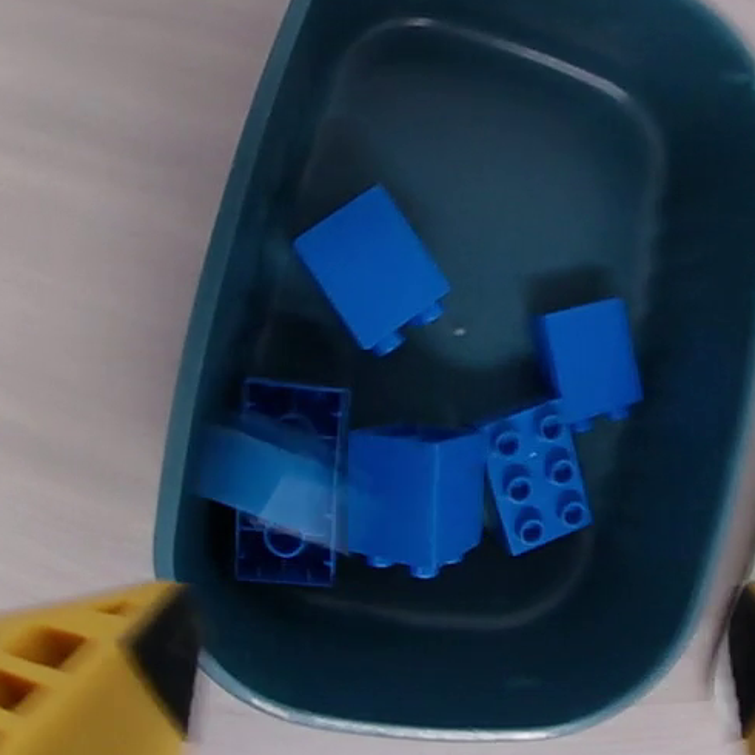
[request] Is the dark teal-blue plastic tub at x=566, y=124 higher or lower than the gripper's aim point in the wrist camera, and by what distance?
[reply] Up 4.4 centimeters.
[request] From the camera, how far is the dark teal-blue plastic tub?
[reply] 23.7 centimeters.
[request] How far sideways must you move the gripper to be aligned with the small blue plastic lego brick at x=364, y=255?
[reply] Left 2.3 centimeters.
[request] Distance the end effector must still advance to draw even with the small blue plastic lego brick at x=364, y=255?
[reply] 11.7 centimeters.
[request] Side of the dark teal-blue plastic tub with respect to the end effector: left or right?
[reply] Right.
[request] Give the vertical distance between the gripper's pointing direction and the small blue plastic lego brick at x=364, y=255 in the hand-mounted camera view.
[reply] Up 1.7 centimeters.
